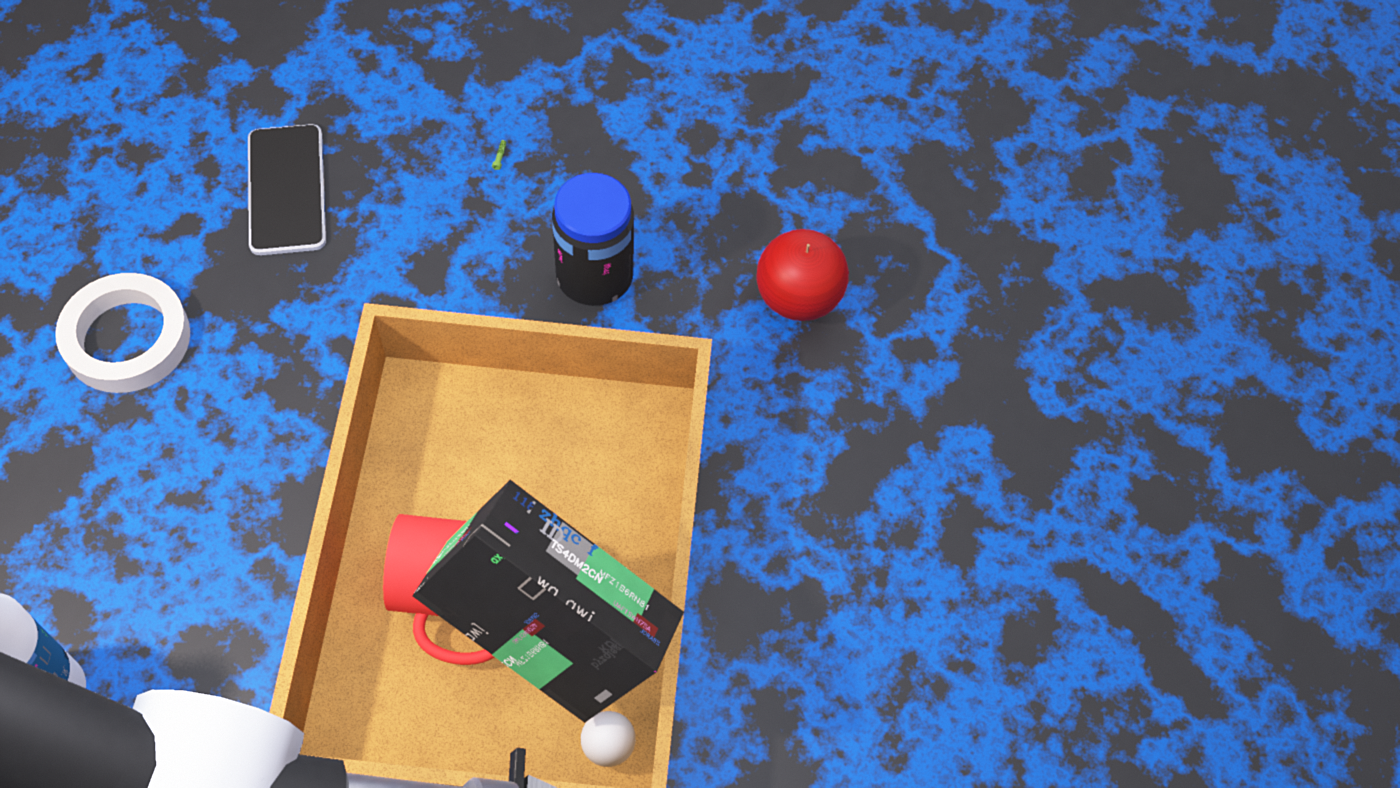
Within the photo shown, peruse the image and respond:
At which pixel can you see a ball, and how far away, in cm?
(608, 739), 116.8 cm

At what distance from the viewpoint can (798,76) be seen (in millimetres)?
1544

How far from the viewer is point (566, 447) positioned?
133.1cm

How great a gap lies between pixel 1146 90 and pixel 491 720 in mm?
912

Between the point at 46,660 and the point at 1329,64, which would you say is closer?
the point at 46,660

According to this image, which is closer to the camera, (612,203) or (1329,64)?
(612,203)

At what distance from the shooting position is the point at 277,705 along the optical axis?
44.82 inches

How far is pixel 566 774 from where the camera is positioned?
47.08 inches

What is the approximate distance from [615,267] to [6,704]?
2.394 ft

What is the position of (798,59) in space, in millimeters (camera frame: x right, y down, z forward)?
(101, -342, 1555)

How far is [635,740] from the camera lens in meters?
1.188

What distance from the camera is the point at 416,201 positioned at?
145.0 centimetres

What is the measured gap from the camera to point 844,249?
4.747 ft

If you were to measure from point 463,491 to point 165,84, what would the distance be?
0.543 meters

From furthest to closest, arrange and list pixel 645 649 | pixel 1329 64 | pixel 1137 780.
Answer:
pixel 1329 64
pixel 1137 780
pixel 645 649

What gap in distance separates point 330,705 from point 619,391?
0.366 metres

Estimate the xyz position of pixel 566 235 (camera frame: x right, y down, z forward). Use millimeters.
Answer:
(-116, -137, 1319)

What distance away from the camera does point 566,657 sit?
3.681ft

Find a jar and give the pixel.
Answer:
(593, 239)
